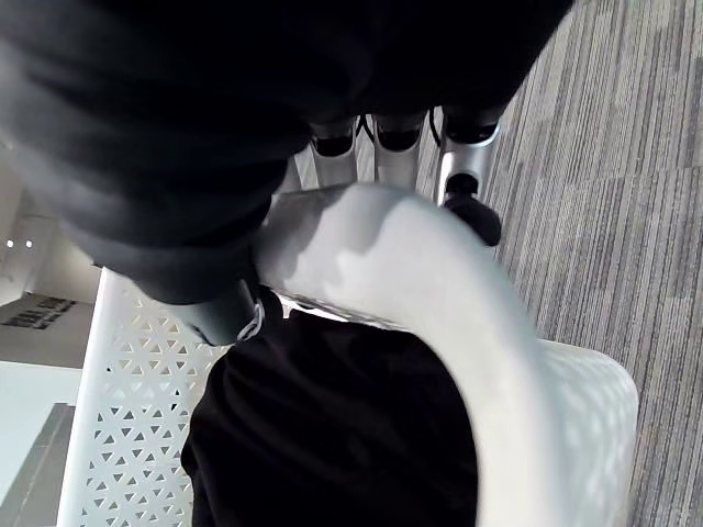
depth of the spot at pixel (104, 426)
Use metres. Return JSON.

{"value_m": 0.216}

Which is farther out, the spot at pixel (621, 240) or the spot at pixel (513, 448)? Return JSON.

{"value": "spot at pixel (621, 240)"}

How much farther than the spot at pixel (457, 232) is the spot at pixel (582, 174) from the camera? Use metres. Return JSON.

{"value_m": 0.584}

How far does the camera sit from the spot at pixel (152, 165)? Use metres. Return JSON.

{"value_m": 0.054}

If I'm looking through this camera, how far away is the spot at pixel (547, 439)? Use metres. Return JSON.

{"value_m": 0.065}

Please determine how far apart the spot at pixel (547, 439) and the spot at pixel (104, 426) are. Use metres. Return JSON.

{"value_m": 0.245}

